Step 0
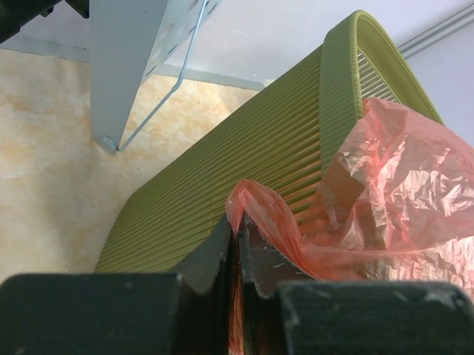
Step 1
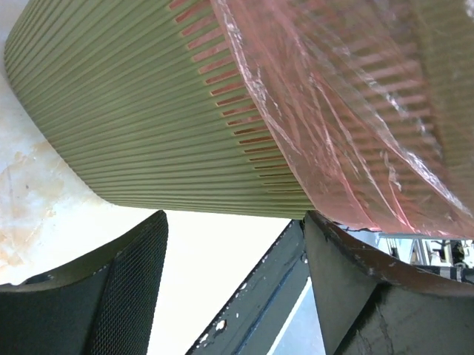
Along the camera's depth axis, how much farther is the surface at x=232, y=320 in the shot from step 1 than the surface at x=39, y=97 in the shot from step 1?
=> 19.6cm
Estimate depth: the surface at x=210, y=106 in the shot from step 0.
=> 54.8cm
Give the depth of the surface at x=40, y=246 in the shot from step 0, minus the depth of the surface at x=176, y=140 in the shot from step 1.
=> 12.0cm
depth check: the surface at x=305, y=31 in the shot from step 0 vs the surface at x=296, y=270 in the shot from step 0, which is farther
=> the surface at x=305, y=31 in the shot from step 0
